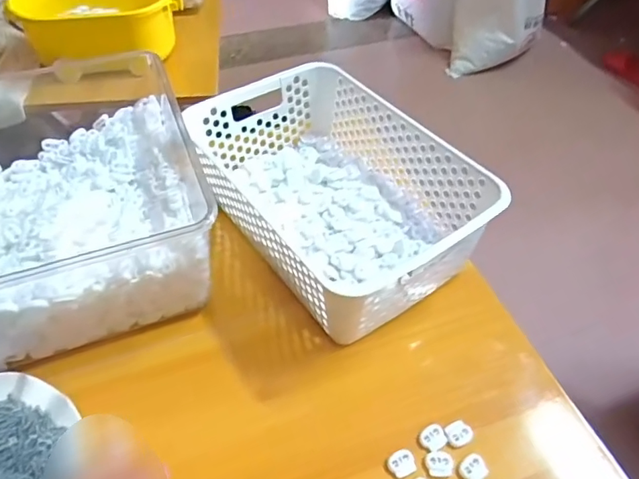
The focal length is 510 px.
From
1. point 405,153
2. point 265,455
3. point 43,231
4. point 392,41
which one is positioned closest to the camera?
point 265,455

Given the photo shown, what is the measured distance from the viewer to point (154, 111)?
585 millimetres

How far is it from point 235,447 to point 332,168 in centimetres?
32.1

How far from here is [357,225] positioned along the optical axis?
1.748 feet

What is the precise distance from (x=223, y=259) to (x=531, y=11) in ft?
4.920

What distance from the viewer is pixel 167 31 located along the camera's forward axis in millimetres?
800

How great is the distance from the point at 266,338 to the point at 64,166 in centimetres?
30.9

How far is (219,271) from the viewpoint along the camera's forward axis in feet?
1.804

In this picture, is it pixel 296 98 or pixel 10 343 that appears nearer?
pixel 10 343

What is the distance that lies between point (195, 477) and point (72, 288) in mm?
187

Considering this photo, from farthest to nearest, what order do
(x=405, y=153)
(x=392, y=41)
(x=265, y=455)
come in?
(x=392, y=41)
(x=405, y=153)
(x=265, y=455)

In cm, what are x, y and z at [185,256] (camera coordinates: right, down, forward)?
(-11.8, 1.5, 44.6)

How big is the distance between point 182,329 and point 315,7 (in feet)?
6.167

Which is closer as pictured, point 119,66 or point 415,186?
point 415,186

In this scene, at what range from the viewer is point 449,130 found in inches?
82.12

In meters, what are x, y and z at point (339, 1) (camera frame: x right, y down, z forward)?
(0.079, -0.923, 1.958)

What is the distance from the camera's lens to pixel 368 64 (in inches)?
84.56

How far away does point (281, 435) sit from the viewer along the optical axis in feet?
1.462

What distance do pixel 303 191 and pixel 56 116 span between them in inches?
25.34

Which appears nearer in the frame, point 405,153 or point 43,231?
point 43,231

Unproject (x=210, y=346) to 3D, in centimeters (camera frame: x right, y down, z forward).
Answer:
(-10.5, 10.3, 48.8)

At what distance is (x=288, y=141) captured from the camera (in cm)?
65.3

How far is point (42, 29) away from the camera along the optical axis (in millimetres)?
756
